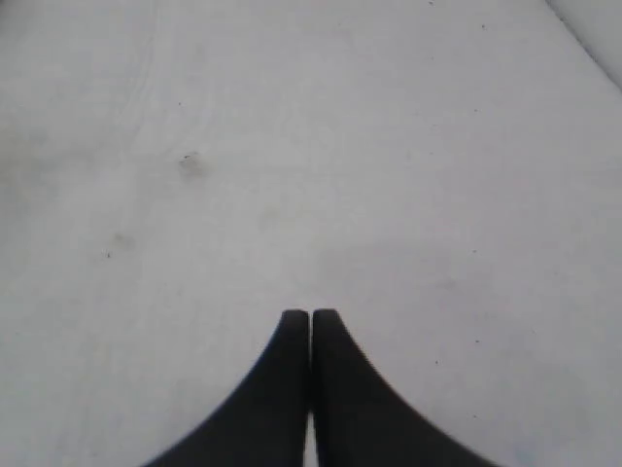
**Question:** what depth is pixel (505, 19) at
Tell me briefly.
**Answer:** Around 44.8 cm.

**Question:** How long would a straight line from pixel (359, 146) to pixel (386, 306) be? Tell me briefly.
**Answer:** 11.5 cm

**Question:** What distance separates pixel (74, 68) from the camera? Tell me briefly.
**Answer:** I'd estimate 31.6 cm.

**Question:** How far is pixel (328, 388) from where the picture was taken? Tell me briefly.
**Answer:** Maybe 8.2 cm.

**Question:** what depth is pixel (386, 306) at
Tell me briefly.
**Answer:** About 23.4 cm.

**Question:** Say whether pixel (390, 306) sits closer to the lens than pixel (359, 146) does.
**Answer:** yes

